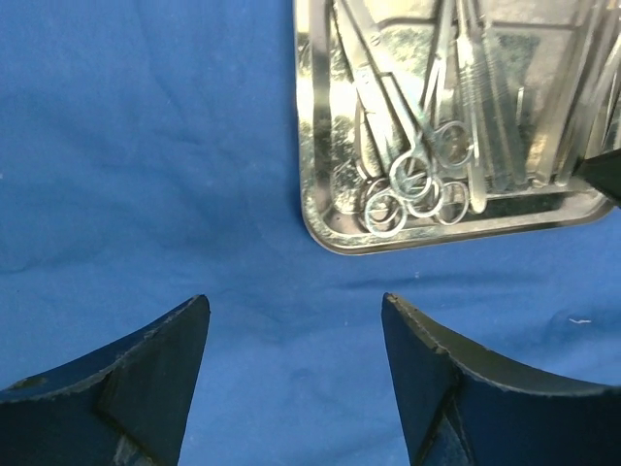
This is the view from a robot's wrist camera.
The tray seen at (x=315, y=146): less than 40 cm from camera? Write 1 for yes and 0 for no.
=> 1
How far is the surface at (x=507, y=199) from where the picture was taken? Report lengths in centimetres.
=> About 25.3 cm
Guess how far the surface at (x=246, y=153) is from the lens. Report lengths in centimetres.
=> About 19.9 cm
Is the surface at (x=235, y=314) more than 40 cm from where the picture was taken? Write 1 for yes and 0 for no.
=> 0
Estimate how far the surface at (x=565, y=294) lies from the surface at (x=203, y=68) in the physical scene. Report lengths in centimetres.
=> About 30.4 cm
